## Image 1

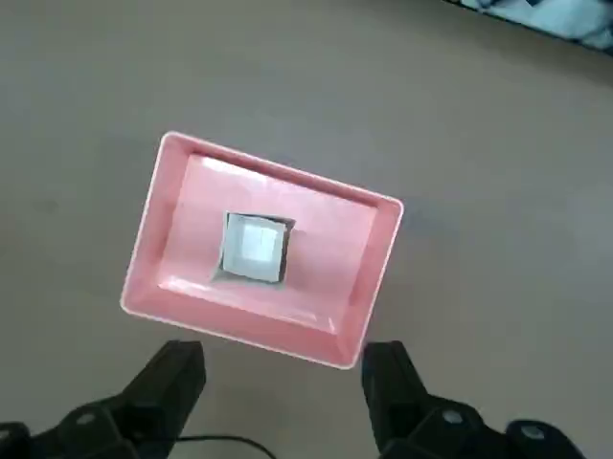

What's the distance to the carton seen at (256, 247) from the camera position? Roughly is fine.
17 inches
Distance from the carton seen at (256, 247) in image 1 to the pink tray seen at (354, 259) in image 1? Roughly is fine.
8 inches
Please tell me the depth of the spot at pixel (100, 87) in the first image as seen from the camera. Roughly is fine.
21 inches
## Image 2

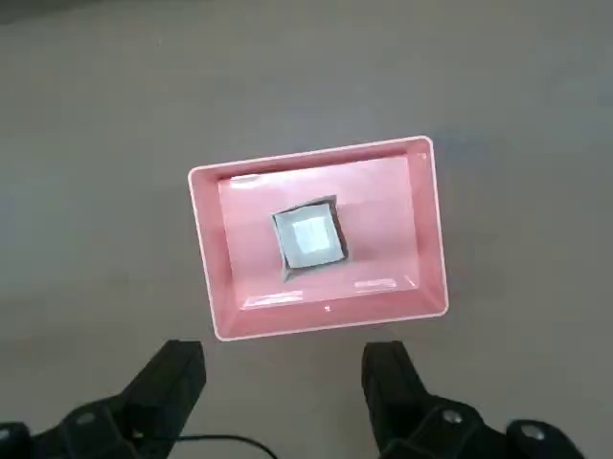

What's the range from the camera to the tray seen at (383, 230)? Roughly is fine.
23 inches
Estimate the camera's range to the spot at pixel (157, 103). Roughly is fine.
23 inches
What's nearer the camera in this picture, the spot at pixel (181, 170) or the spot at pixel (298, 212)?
the spot at pixel (298, 212)
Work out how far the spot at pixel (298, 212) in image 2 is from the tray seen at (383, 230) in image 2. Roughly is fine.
8 inches
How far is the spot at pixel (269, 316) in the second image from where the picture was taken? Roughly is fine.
22 inches
